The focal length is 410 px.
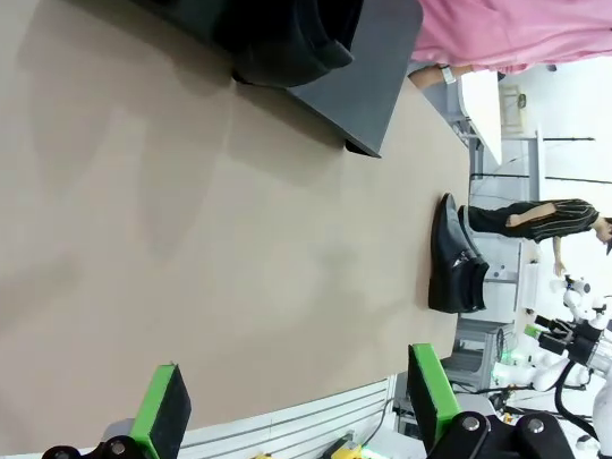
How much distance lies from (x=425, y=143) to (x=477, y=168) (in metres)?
3.135

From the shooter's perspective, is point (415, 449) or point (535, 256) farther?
point (535, 256)

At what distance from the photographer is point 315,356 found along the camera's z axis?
55.6 centimetres

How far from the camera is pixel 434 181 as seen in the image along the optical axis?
0.903 m

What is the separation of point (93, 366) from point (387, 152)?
0.579 meters

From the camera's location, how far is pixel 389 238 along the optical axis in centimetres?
72.4

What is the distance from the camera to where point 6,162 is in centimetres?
24.4

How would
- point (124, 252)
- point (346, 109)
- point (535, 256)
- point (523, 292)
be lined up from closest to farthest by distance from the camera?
1. point (124, 252)
2. point (346, 109)
3. point (523, 292)
4. point (535, 256)

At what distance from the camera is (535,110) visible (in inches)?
137.68

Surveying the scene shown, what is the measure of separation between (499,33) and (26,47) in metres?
0.744

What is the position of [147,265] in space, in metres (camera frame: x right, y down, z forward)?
(-0.142, 0.032, 0.350)

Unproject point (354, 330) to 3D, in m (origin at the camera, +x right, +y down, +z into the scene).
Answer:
(0.077, 0.160, 0.640)

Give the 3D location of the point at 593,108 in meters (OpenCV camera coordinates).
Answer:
(2.739, -1.183, 3.143)

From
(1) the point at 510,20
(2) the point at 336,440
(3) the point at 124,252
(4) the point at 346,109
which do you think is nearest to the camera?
(3) the point at 124,252

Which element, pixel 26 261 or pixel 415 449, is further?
pixel 415 449

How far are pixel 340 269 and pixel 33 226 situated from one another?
0.426 metres

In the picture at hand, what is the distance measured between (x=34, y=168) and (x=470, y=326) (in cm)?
290.7

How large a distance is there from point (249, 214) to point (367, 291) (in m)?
0.299

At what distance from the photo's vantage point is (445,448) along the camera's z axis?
0.085 metres

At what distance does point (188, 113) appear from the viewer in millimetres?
380

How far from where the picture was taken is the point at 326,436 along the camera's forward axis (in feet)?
2.760

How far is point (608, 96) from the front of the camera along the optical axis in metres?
3.051

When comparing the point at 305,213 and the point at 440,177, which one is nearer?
the point at 305,213
